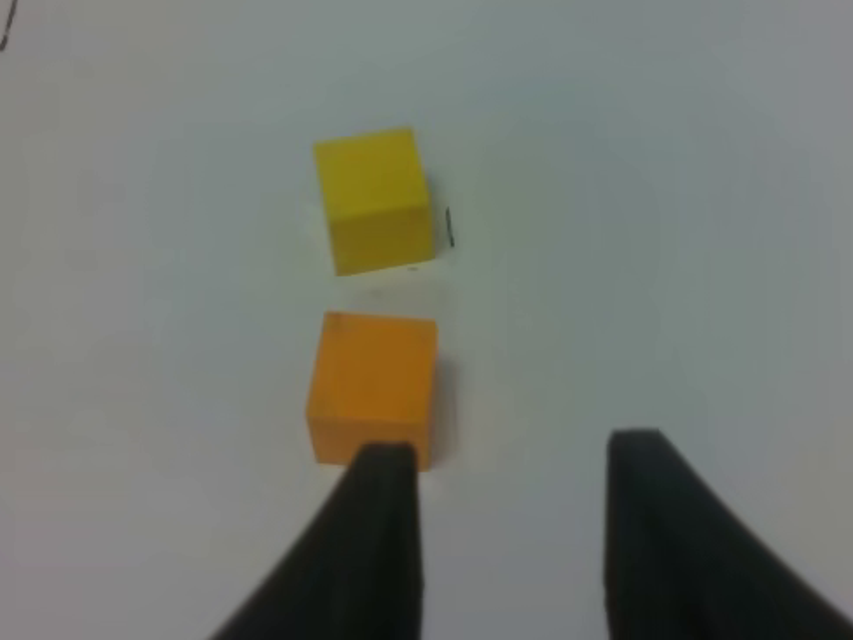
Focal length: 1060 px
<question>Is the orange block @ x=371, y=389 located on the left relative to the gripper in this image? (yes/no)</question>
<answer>yes</answer>
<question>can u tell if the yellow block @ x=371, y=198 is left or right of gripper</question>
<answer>left</answer>
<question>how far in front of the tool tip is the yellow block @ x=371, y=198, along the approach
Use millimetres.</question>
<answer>283mm</answer>
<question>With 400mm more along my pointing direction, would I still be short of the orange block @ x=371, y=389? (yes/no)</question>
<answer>no</answer>
